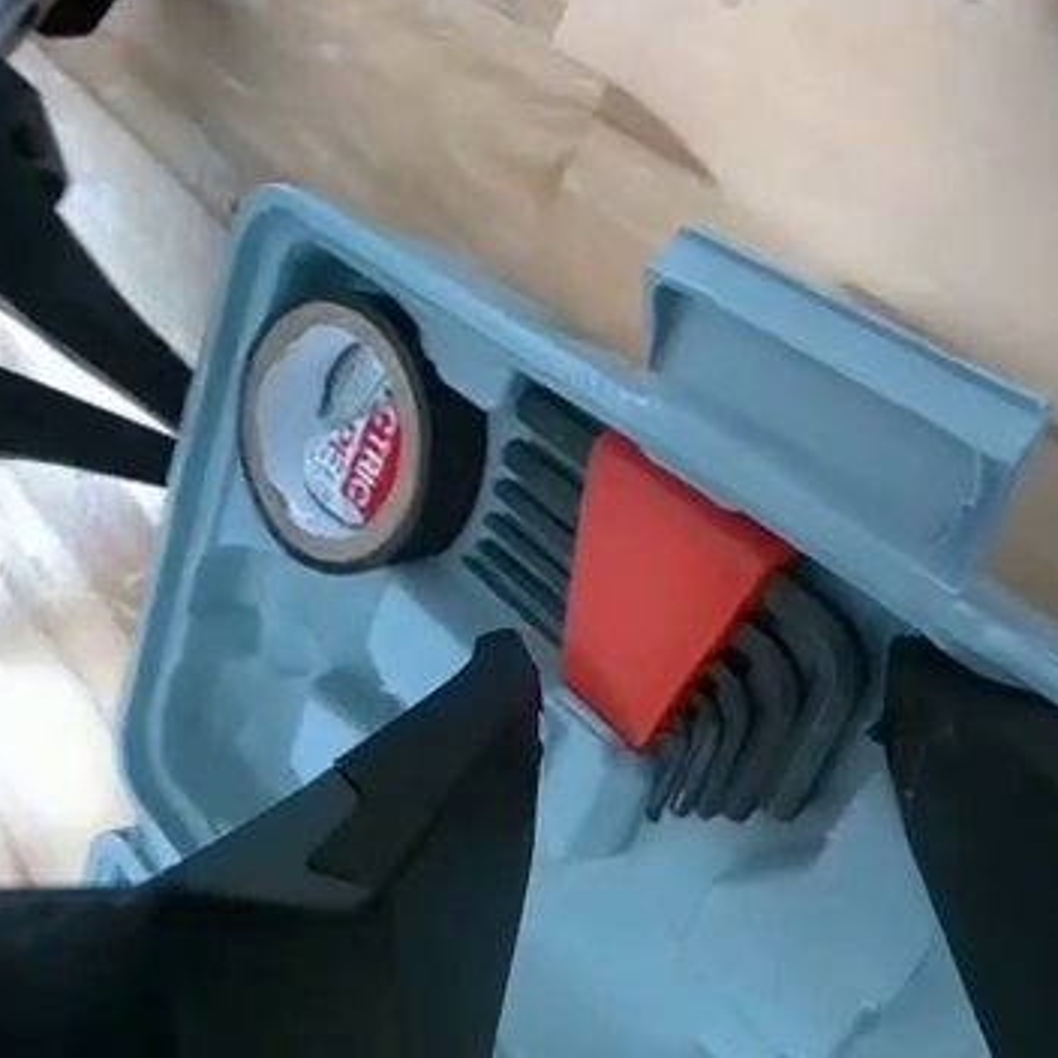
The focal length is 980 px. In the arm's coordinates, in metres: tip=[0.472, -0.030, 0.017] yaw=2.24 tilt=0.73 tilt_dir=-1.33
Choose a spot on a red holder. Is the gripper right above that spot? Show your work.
Red holder: at (689, 653)
Where the gripper would land: (730, 687)
Error right in the image: about -0.002 m
Error up in the image: about 0.004 m
Image right, in the arm's axes = (cos(yaw), sin(yaw)) = (cos(2.24), sin(2.24)) = (-0.620, 0.784)
Image up, in the arm's axes = (-sin(yaw), cos(yaw)) = (-0.784, -0.620)
Move = error right * image right + error up * image up = -0.002 * (-0.620, 0.784) + 0.004 * (-0.784, -0.620) = (-0.002, -0.004) m
New position = tip + move = (0.472, -0.030) + (-0.002, -0.004) = (0.470, -0.034) m
Distance to move = sqrt((-0.002)^2 + (-0.004)^2) = 0.004 m
Lined up (within 0.02 m)? 0.004 < 0.02, so yes
